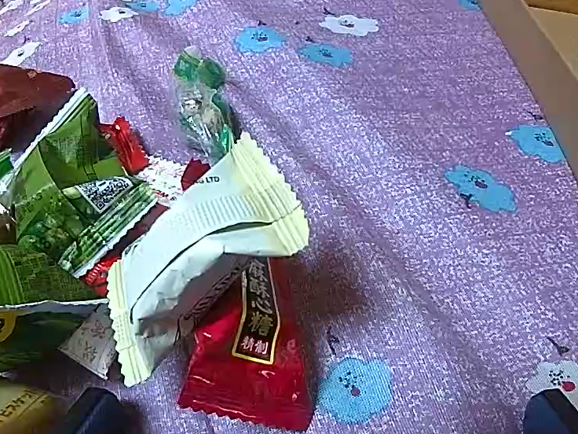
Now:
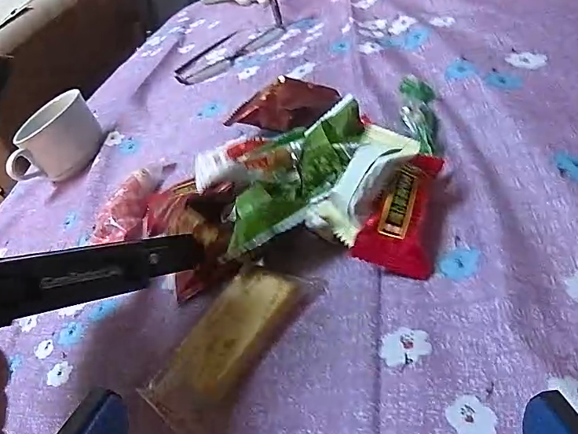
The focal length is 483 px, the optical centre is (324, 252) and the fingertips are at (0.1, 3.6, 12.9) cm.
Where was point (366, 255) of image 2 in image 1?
[205, 399]
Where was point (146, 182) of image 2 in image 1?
out of view
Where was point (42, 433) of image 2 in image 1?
out of view
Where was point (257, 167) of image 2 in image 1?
out of view
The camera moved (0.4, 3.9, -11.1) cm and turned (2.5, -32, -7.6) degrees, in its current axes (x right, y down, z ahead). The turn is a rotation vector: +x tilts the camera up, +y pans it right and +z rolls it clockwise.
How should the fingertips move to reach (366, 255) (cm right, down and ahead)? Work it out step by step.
In image 1: (205, 399)
Lens distortion: small
With the camera's turn undone = (205, 399) rotated by (-2.5, 32, 7.6) degrees = (461, 425)
Disparity in y = 425 - 255 = 170 px
Pixels from centre = 425 - 252 = 173 px
Depth = (focal length * move down - pixels from centre * move ahead) / disparity = (483 * 3.9 - 173 * (-11.1)) / 170 = (1883.7 - (-1920.3)) / 170 = 3804 / 170 = 22.4 cm
Right of the camera = (x - centre x) * depth / focal length = (366 - 324) * 22.4 / 483 = 1.9 cm
Down from the camera = (y - centre y) * depth / focal length = (255 - 252) * 22.4 / 483 = 0.1 cm
From the fingertips = (right, down, depth) - fingertips = (1.9, 0.1, 22.4) - (0.1, 3.6, 12.9) = (1.8, -3.5, 9.5) cm
Between the fingers? no
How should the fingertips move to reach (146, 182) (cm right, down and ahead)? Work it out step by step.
In image 1: out of view, so can't triangulate
Depth by eye ≈ 33.9 cm
Right of the camera ≈ -13.2 cm
Down from the camera ≈ -5.2 cm
From the fingertips = (right, down, depth) - fingertips = (-13.2, -5.2, 33.9) - (0.1, 3.6, 12.9) = (-13.3, -8.8, 21.0) cm
Between the fingers? no
